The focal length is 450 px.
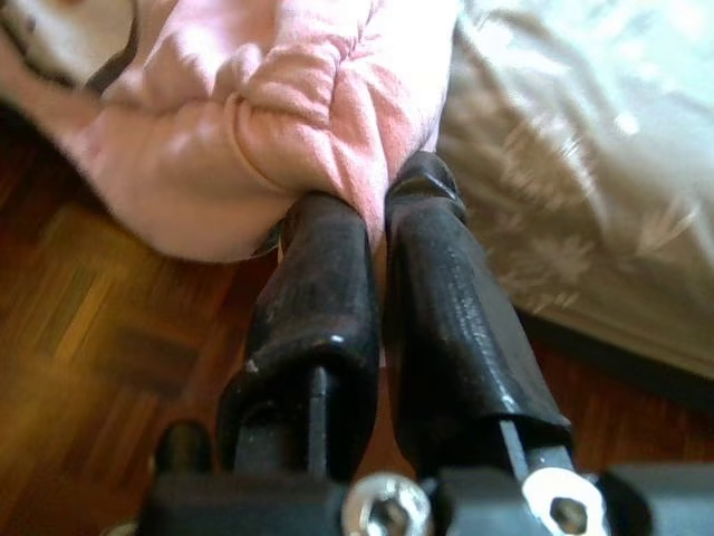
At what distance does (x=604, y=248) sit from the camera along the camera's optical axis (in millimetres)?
433

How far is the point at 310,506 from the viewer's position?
0.158 ft

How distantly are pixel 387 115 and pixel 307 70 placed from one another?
0.018 metres

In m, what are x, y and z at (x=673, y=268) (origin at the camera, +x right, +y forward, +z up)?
(0.308, 0.424, -0.005)

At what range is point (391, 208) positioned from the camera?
70 millimetres

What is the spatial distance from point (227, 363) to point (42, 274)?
29.4 centimetres

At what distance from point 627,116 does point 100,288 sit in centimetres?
69.8

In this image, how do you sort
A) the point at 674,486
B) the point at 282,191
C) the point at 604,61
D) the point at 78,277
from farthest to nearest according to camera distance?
the point at 78,277, the point at 604,61, the point at 282,191, the point at 674,486

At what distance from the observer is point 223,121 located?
3.58 inches

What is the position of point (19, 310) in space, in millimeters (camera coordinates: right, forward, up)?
(-474, 627, -68)

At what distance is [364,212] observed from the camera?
7.1 centimetres

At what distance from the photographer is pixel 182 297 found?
68.2 cm

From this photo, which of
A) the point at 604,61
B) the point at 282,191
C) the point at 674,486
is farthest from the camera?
the point at 604,61

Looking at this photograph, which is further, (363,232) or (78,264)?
(78,264)

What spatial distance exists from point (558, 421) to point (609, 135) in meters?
0.411

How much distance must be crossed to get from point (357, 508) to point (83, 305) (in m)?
0.719

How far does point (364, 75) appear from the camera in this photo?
0.278ft

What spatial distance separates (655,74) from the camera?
1.406 ft

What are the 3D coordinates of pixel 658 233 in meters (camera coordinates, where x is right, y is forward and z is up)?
(0.287, 0.414, 0.027)

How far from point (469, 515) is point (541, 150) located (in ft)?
1.275

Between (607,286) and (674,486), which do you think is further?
(607,286)

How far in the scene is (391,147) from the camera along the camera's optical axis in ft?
0.258

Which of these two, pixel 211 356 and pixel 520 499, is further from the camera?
pixel 211 356
